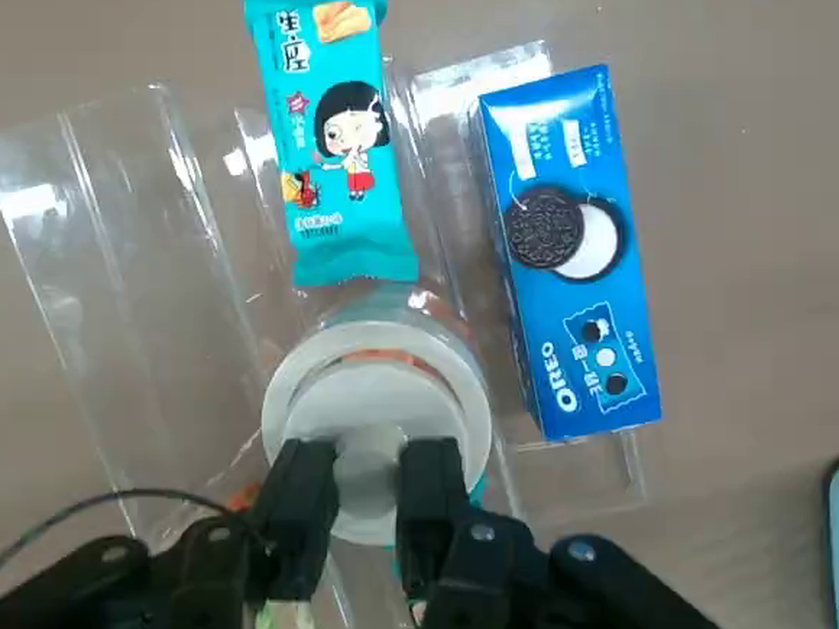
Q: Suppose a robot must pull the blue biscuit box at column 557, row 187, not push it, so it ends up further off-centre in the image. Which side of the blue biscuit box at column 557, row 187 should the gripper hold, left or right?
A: right
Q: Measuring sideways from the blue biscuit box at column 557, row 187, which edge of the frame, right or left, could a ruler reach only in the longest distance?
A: left
